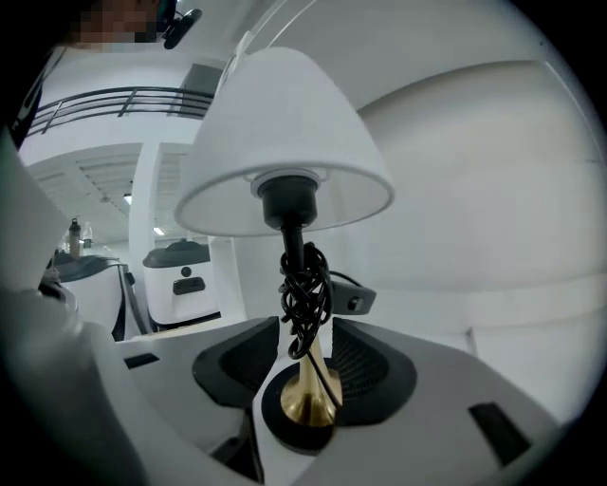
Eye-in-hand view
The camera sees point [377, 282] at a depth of 0.275 meters.
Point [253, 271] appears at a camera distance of 0.219 meters.
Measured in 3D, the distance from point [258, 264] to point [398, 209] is 0.271 meters.
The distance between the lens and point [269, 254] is 0.243 meters.
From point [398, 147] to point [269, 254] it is 0.319 meters.
